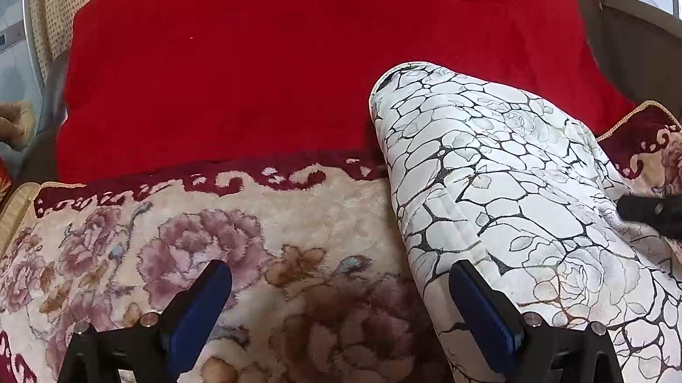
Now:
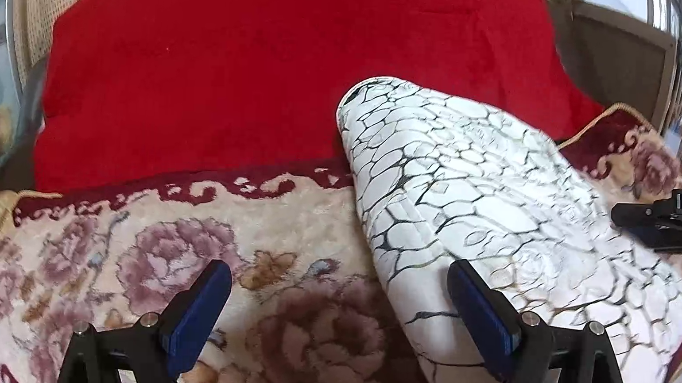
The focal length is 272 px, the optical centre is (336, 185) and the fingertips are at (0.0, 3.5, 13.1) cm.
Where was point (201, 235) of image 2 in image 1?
[226, 227]
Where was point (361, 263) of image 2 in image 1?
[393, 261]
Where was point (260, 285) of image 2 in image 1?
[287, 281]
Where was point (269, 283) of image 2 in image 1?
[297, 279]
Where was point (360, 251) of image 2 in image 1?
[393, 248]
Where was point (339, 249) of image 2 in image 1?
[370, 245]
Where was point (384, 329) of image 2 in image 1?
[414, 332]
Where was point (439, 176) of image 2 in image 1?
[481, 168]
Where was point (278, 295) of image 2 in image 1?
[305, 292]
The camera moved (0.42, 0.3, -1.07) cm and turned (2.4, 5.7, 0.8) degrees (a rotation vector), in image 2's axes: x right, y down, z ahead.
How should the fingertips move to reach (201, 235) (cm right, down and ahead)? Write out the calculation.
Match in image 1: (226, 227)
Lens distortion: too large to triangulate
Estimated depth ≈ 23.9 cm
Right of the camera ≈ -13.2 cm
Down from the camera ≈ 4.9 cm
From the fingertips = (right, down, depth) - fingertips = (-13.2, 4.9, 23.9) - (0.0, 3.5, 13.1) = (-13.2, 1.4, 10.8) cm
Between the fingers? no
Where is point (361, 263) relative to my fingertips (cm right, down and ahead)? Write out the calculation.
Match in image 1: (393, 261)
Lens distortion: small
Without the rotation = (393, 261) rotated by (-2.4, -5.7, -0.8) degrees = (367, 272)
Shift in y = 272 - 263 = 9 px, too small to triangulate
Estimated depth ≈ 20.1 cm
Right of the camera ≈ 1.8 cm
Down from the camera ≈ 6.0 cm
From the fingertips = (right, down, depth) - fingertips = (1.8, 6.0, 20.1) - (0.0, 3.5, 13.1) = (1.8, 2.5, 7.0) cm
Between the fingers? no
